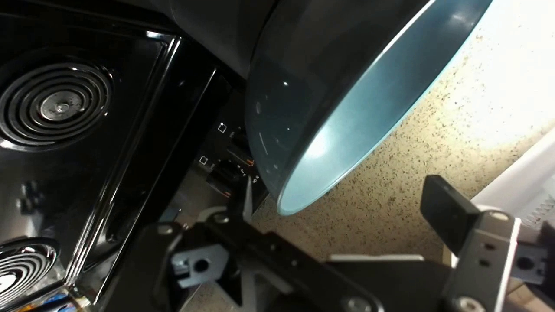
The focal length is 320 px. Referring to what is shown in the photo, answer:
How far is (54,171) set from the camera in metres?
0.54

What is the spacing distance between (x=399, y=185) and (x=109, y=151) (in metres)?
0.54

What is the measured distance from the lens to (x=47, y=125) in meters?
0.47

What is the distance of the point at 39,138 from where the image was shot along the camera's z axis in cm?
47.0

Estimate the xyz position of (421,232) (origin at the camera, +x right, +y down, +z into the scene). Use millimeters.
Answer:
(251, 135, 564)

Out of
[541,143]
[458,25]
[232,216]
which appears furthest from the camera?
[541,143]

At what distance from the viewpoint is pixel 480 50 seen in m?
0.46

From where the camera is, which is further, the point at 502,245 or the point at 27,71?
the point at 27,71

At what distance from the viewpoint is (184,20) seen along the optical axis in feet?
1.23

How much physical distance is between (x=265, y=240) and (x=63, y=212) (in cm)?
69.5

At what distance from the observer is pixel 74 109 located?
1.591ft

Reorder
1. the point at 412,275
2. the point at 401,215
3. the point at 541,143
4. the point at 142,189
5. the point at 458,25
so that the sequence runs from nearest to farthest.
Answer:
the point at 412,275 < the point at 458,25 < the point at 541,143 < the point at 401,215 < the point at 142,189

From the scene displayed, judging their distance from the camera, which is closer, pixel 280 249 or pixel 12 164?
pixel 280 249

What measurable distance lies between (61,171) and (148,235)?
1.844ft

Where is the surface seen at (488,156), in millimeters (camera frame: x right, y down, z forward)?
(323, 0, 492)

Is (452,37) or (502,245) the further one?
(452,37)

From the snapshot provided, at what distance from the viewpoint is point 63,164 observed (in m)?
0.55

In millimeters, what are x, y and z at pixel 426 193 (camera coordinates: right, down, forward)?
(73, 19, 159)

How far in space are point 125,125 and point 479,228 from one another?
60.2 cm

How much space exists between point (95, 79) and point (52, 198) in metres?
0.26

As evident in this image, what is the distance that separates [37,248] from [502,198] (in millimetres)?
858

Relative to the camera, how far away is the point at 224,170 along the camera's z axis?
526mm

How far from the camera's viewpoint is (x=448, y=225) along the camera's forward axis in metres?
0.14
